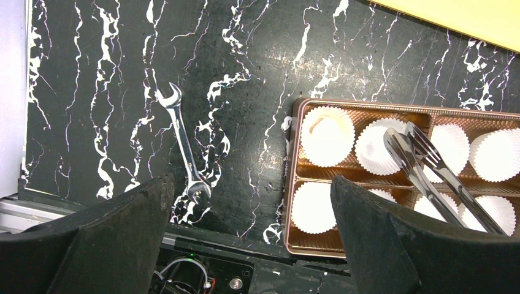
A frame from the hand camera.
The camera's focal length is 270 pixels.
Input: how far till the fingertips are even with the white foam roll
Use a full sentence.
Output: I don't see the white foam roll anywhere in the frame.
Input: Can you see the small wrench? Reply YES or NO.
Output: YES
